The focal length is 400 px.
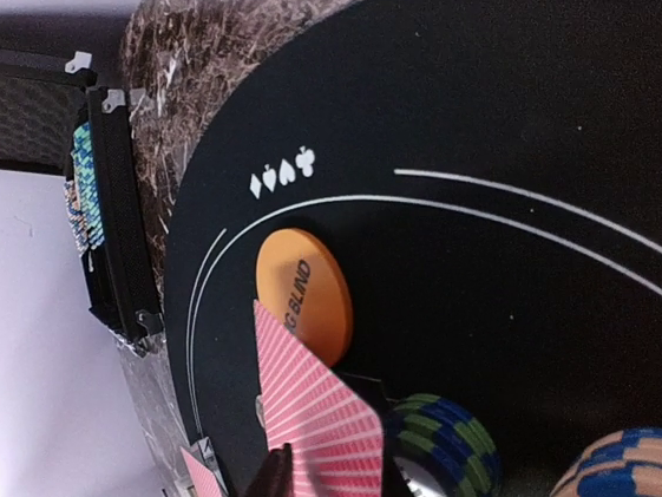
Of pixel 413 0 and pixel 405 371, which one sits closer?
pixel 413 0

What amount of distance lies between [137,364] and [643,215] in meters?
0.539

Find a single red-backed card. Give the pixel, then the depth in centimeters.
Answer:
(321, 429), 8.7 centimeters

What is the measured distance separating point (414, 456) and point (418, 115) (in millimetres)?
78

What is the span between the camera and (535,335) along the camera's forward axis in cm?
7.4

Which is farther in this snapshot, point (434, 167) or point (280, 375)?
point (280, 375)

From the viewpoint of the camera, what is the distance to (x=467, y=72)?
0.076 metres

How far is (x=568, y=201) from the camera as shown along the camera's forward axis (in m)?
0.065

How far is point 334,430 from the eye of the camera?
8.1 centimetres

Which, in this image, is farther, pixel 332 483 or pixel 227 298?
pixel 227 298

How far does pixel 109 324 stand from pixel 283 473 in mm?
328

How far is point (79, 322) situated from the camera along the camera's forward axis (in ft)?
2.047

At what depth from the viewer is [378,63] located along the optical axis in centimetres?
9.3

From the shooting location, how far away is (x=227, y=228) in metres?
0.171

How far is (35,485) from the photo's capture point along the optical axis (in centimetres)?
52.9

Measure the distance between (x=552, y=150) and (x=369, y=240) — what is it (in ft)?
0.176

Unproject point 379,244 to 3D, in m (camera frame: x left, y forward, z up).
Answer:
(-0.013, 0.104, 0.001)

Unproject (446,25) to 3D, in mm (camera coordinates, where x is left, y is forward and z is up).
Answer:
(-25, 76, 48)
